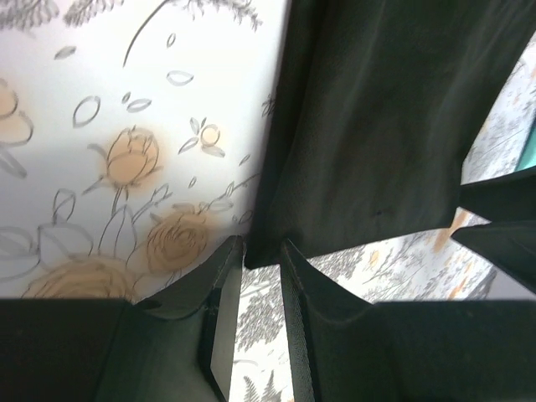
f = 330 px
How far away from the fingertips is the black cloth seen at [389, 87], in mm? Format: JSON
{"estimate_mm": 110}

